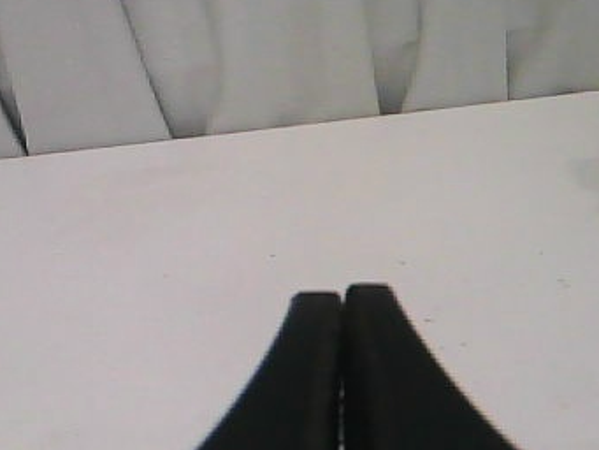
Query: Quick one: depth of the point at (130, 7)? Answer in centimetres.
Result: 62.5 centimetres
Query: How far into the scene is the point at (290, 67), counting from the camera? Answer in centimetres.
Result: 64.9 centimetres
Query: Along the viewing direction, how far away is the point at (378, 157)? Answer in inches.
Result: 24.4 inches
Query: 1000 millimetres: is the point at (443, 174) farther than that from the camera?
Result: no
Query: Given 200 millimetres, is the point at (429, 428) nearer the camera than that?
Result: yes
